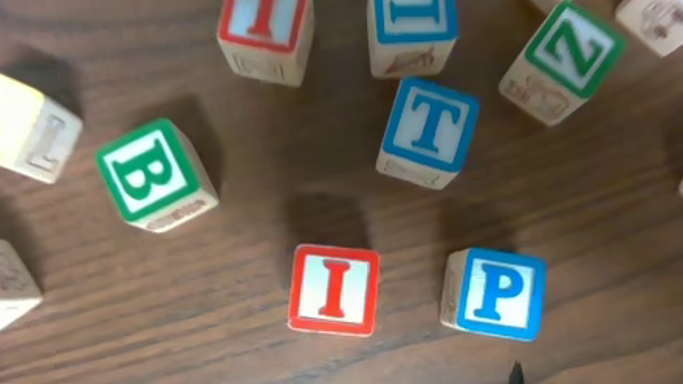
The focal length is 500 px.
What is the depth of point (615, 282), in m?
0.21
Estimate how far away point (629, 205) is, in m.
0.21
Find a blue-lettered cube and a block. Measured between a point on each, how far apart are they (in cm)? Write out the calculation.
Blue-lettered cube: at (432, 115), depth ≈ 18.1 cm
Block: at (336, 271), depth ≈ 17.7 cm
Gap across the image ≈ 6.6 cm
Depth gap = 18.1 − 17.7 = 0.4 cm
Straight-line distance = √(gap across the image² + depth gap²) = √(6.6² + 0.4²) = 6.6 cm
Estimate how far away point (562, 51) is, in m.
0.18
